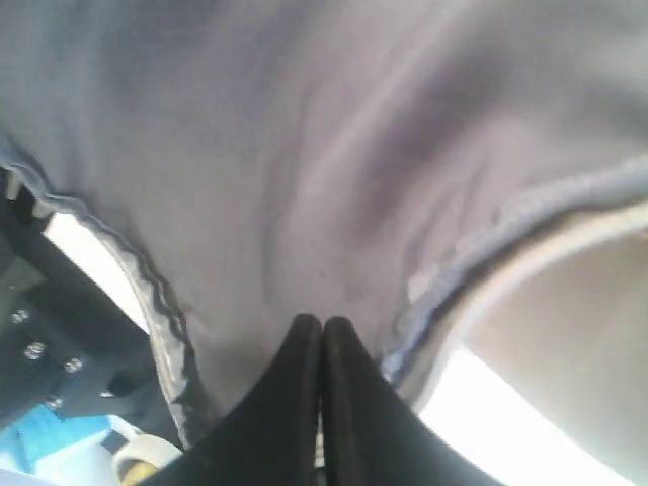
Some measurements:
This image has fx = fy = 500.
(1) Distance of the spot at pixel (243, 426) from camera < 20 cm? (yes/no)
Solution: Yes
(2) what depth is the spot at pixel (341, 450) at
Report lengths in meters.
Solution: 0.068 m
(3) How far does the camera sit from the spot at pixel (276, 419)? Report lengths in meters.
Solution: 0.074 m
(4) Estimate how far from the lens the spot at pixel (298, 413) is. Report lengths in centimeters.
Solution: 7.6 cm
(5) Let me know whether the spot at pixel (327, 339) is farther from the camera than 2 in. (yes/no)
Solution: Yes
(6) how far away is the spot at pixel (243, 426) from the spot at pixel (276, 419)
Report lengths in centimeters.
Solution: 0.5 cm
